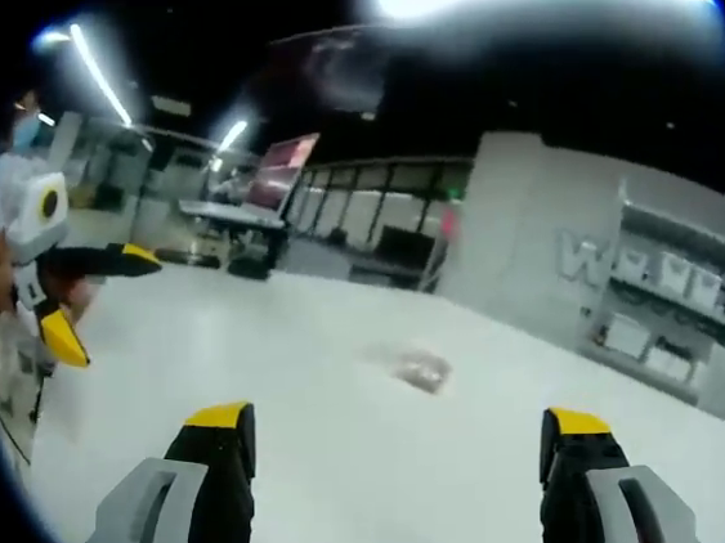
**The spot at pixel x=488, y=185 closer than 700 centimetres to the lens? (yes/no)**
yes

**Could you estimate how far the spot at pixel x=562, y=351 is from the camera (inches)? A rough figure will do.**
28 inches

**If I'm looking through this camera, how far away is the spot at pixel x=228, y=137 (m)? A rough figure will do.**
4.13 metres

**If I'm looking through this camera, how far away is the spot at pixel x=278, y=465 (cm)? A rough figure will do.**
14 centimetres

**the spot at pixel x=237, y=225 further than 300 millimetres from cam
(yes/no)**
yes

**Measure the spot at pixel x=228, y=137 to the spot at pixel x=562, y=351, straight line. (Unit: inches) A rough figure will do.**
212 inches

